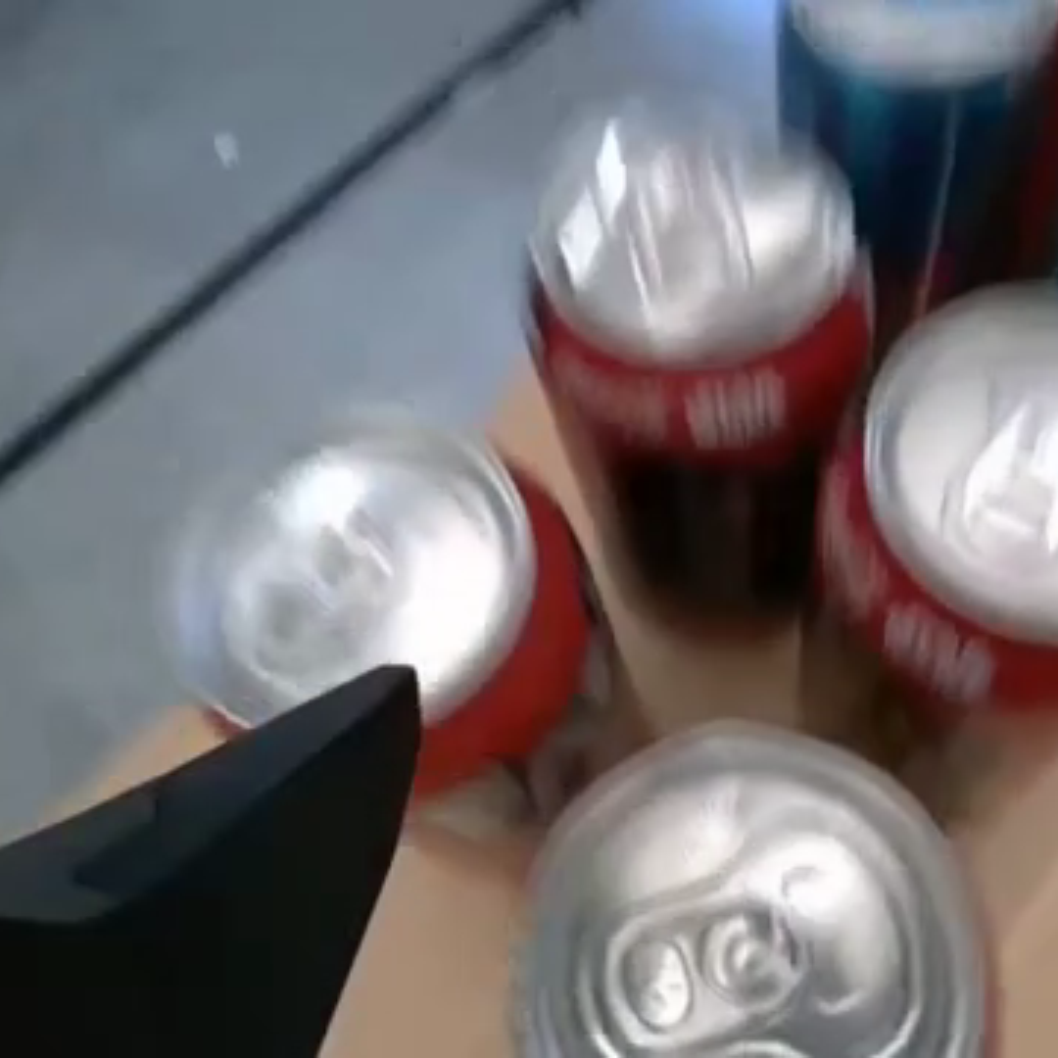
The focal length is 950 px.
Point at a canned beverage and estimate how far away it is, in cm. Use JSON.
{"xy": [697, 265], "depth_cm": 14.8}
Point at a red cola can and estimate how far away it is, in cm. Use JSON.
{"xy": [1038, 471], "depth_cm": 12.8}
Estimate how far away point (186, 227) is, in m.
1.742
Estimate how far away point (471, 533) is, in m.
0.146
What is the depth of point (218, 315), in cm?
163.4
